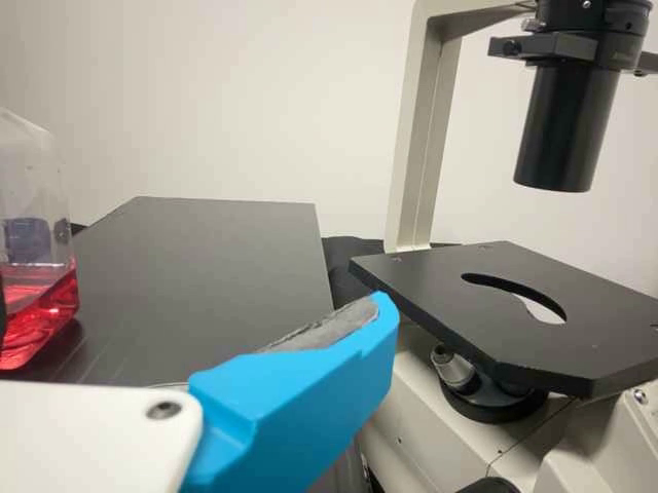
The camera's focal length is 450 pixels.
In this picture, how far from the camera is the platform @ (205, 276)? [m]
about 0.369 metres
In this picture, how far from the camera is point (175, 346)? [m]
about 0.269 metres
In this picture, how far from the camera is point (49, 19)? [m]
about 0.940 metres
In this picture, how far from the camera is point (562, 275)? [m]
about 0.360 metres
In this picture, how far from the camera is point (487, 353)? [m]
about 0.238 metres
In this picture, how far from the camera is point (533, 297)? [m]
about 0.329 metres
